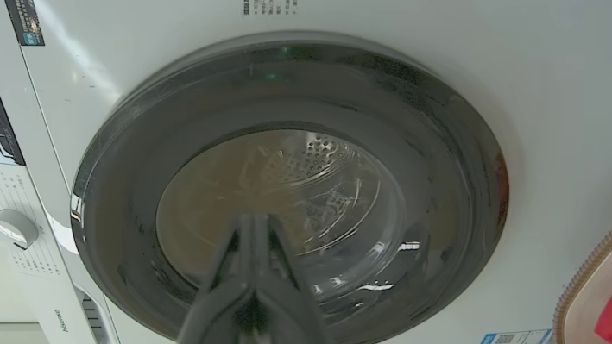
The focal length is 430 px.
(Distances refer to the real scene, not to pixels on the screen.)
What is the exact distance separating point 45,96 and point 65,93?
0.022m

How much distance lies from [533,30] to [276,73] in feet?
0.788

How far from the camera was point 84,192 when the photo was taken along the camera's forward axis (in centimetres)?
41.4

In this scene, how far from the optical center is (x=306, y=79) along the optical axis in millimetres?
376

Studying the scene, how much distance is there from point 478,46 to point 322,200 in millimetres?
257

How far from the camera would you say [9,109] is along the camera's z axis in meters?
0.400

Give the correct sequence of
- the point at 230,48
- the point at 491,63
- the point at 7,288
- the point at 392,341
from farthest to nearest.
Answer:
the point at 7,288 > the point at 392,341 > the point at 491,63 > the point at 230,48

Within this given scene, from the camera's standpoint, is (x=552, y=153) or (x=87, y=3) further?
(x=552, y=153)

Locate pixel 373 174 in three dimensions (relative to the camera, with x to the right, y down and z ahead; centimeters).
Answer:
(8.1, 0.3, 54.6)

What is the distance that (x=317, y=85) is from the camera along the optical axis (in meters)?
0.383

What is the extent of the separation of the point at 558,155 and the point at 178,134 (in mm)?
413

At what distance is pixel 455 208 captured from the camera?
0.493 metres

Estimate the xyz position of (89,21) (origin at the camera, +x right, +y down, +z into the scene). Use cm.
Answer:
(-19.0, -13.4, 36.1)

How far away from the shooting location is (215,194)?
1.733 feet

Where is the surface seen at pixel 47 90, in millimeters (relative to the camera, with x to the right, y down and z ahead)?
(-253, -82, 393)

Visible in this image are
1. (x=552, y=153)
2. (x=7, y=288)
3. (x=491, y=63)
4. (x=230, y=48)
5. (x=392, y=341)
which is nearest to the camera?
(x=230, y=48)

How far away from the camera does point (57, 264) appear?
530mm

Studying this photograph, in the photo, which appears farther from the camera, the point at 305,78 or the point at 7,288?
the point at 7,288

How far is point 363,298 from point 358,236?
88mm

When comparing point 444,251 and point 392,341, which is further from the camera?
point 392,341

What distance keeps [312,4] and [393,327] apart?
44.8cm

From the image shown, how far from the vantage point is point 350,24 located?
39.5 cm

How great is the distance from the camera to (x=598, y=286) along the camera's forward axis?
512mm
